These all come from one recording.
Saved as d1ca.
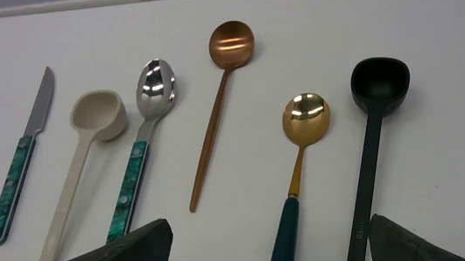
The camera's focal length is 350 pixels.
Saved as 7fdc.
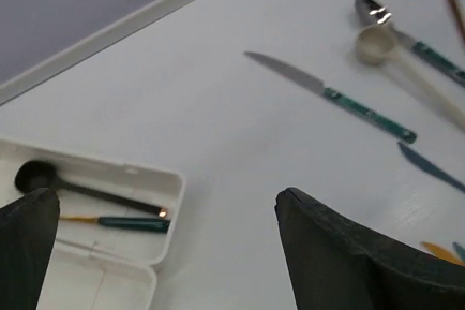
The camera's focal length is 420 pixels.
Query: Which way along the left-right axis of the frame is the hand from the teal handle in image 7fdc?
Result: Left.
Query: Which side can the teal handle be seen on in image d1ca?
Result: Left.
